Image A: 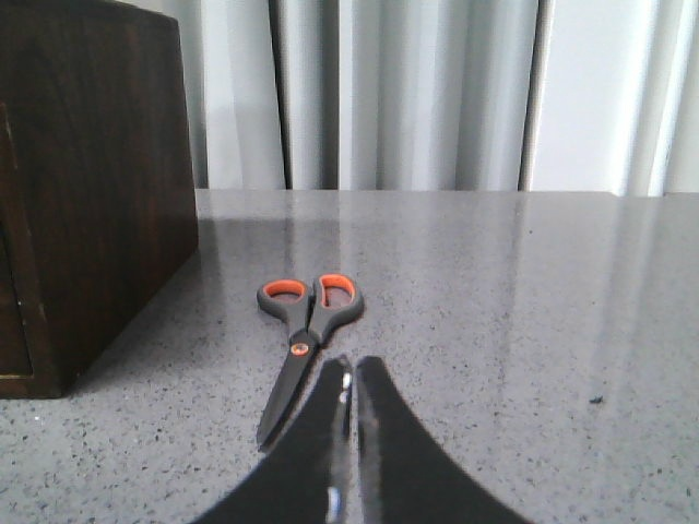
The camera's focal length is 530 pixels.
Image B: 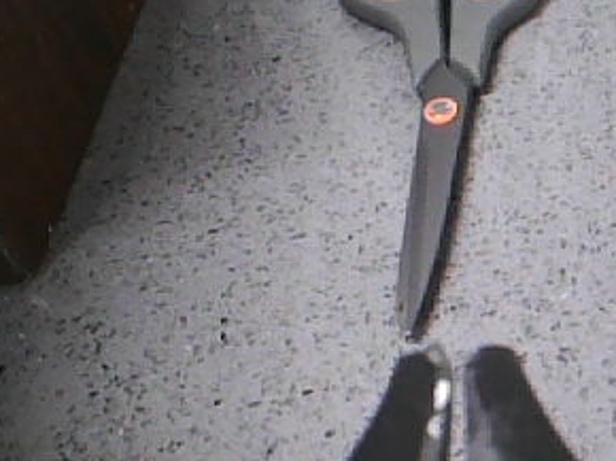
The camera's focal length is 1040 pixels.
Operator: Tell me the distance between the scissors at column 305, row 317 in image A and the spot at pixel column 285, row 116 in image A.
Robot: 44.4 centimeters.
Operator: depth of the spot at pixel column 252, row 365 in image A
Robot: 32.6 centimeters.
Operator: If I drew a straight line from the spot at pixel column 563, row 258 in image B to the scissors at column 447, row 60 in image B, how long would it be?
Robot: 9.2 centimeters.
